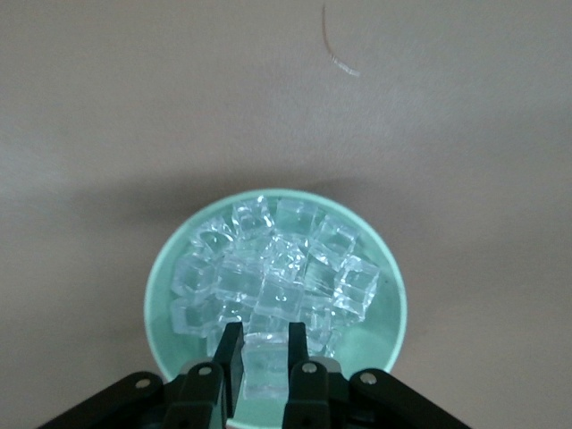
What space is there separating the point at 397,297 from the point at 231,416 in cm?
9.6

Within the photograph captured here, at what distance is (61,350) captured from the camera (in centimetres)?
23.7

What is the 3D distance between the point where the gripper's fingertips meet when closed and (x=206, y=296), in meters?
0.046

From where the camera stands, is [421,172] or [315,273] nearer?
[315,273]

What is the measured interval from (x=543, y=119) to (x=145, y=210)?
25.5 centimetres

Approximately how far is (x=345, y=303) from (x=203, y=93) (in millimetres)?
149

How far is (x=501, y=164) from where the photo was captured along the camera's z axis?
0.216m

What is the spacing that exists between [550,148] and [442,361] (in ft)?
0.515

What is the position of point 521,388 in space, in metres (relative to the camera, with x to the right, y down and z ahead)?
(0.167, 0.123, 0.245)

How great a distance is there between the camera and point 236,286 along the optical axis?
0.190 metres

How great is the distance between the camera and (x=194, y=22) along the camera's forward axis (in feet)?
0.656

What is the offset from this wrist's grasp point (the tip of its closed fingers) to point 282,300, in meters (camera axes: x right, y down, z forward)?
(0.008, -0.013, 0.028)

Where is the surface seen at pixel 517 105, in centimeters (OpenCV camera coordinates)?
(14.1, -6.8, 20.9)

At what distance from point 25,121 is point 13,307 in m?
0.123

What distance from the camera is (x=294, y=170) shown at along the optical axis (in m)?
0.216

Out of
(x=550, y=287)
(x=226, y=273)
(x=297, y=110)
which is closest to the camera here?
(x=226, y=273)

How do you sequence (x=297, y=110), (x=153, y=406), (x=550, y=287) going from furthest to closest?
(x=550, y=287) → (x=297, y=110) → (x=153, y=406)

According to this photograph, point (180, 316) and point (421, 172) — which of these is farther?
point (421, 172)

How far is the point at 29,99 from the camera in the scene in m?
0.207

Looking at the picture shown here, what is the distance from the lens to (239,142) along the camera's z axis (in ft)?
0.698

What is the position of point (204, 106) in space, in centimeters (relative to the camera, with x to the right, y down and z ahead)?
(-5.1, -6.6, 20.9)

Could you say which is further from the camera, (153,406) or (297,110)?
(297,110)

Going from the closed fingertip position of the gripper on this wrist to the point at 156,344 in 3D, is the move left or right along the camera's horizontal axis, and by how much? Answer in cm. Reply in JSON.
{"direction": "left", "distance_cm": 5.7}

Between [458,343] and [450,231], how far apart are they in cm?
8.1

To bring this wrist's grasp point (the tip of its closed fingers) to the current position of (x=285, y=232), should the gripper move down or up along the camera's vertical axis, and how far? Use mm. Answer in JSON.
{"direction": "up", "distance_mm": 51}

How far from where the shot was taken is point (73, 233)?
0.730 ft

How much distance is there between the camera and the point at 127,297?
231mm
